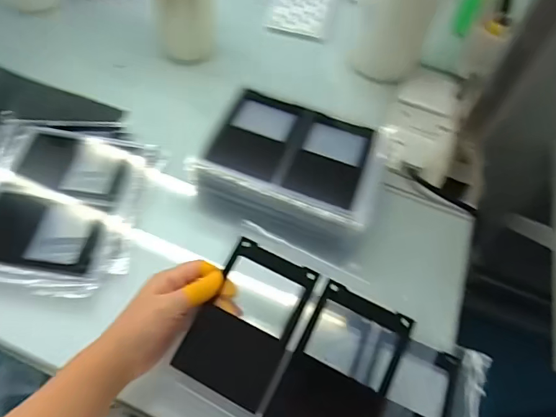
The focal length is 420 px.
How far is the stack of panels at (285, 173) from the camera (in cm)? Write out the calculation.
Endpoints: (188, 161), (371, 219)
Physical size ≈ 25.2 cm
Size in the image = sqrt((371 - 188)^2 + (219 - 161)^2) = 192 px
Depth = focal length * physical size / size in the image = 420 * 25.2 / 192 = 55.1 cm
